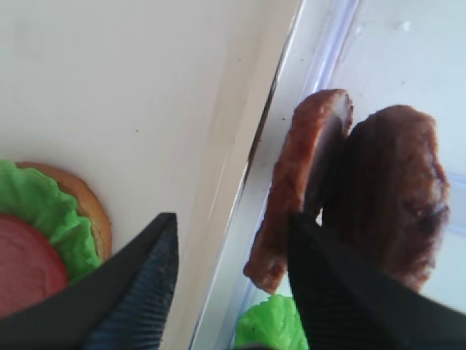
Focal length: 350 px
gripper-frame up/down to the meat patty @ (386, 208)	1.0 cm up.
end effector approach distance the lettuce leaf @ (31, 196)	6.6 cm.
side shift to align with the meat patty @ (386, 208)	5.1 cm to the right.
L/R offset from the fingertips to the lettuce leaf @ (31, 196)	10.7 cm to the left.
